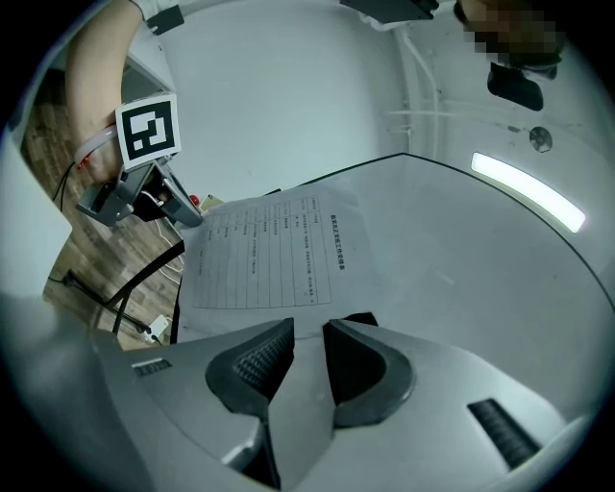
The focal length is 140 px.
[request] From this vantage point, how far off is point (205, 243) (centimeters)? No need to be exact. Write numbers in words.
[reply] Twenty-one centimetres
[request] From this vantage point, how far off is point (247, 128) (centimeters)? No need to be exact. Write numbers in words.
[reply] One hundred nineteen centimetres
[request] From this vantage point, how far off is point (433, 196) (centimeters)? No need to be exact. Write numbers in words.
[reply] Twenty-seven centimetres
